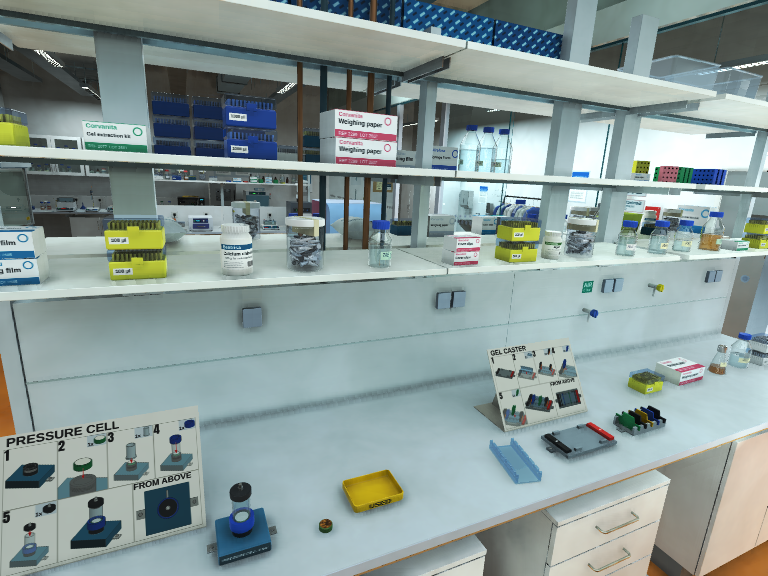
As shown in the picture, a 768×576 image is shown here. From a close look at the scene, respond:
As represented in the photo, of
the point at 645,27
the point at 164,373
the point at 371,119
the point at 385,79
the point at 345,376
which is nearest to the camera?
the point at 371,119

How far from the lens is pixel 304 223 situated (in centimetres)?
116.9

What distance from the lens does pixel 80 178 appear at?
8.231 m

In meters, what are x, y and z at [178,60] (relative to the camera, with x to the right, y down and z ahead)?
(-0.704, -0.780, 1.480)

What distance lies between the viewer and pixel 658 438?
1.581 metres

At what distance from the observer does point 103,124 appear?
923 mm

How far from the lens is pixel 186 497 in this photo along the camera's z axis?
3.598ft

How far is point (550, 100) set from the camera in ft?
6.128

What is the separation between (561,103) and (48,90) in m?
9.373

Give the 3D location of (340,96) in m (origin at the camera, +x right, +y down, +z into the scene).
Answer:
(-0.910, -4.007, 9.030)

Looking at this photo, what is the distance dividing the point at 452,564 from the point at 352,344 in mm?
810

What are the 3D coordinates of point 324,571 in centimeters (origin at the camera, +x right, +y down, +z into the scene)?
(-13.7, 65.2, 99.2)

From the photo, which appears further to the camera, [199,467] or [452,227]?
[452,227]

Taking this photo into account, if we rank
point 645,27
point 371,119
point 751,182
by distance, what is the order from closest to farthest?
point 371,119, point 645,27, point 751,182

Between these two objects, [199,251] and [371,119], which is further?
[199,251]

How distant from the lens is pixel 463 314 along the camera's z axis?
1.888 meters

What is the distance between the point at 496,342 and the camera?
79.12 inches

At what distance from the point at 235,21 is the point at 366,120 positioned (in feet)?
1.284

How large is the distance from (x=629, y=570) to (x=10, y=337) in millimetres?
2180

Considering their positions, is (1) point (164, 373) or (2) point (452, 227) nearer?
(1) point (164, 373)

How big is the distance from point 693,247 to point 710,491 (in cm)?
110.4

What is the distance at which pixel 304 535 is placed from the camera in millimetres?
1088

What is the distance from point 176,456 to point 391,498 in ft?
1.911
